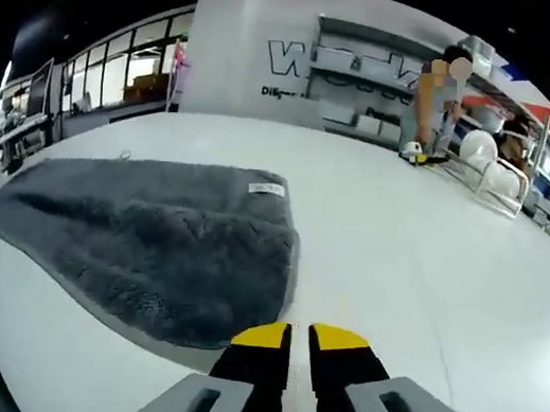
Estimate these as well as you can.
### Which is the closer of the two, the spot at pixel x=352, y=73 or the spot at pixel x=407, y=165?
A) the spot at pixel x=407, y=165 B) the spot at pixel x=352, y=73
A)

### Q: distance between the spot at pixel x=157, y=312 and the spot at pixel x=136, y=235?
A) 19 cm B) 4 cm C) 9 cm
C)

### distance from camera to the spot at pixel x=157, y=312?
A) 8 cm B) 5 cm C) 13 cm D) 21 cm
C)

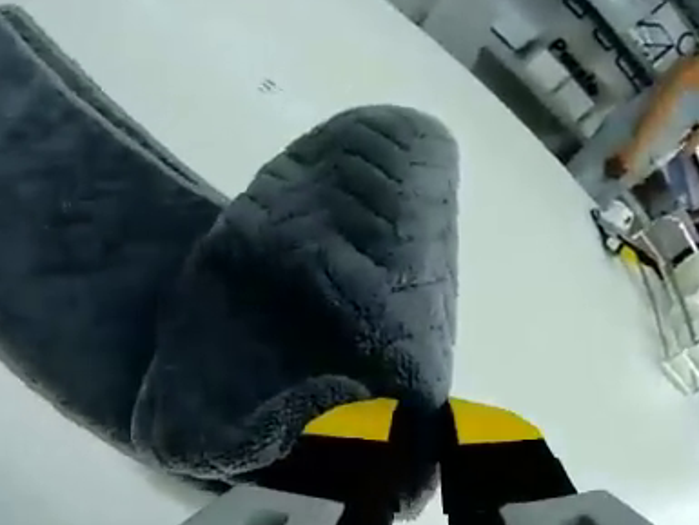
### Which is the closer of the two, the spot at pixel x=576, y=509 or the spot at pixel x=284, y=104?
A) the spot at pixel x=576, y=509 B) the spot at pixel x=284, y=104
A)

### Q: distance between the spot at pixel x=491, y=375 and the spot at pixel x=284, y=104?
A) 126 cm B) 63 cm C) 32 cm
C)

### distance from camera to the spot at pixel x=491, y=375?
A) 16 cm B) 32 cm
B)

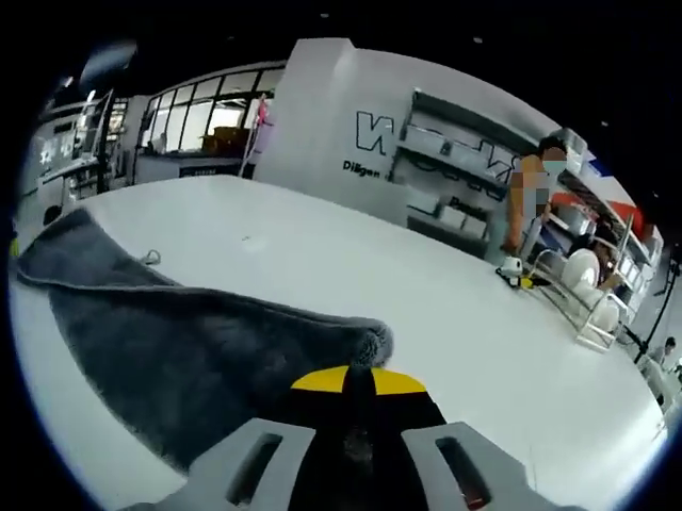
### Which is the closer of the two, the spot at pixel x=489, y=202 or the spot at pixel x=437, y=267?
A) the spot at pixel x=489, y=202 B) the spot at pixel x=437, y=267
B)

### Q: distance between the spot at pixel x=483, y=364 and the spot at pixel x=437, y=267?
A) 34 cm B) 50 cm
A)

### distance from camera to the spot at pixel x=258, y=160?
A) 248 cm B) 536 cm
A)

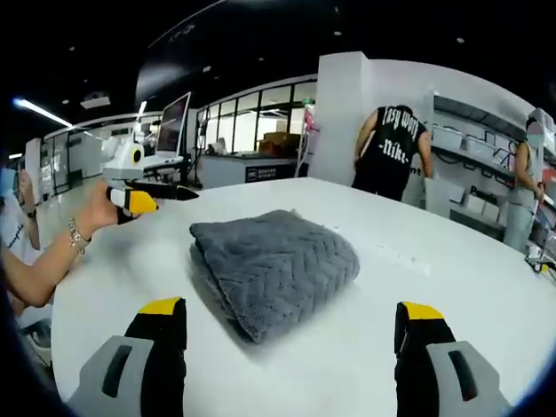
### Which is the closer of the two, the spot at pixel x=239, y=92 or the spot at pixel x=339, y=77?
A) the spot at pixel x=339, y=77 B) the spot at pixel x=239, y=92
A)

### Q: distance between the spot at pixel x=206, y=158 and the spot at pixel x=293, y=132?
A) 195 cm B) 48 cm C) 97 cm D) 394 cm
A)

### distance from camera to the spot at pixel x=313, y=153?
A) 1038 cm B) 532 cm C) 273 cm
C)

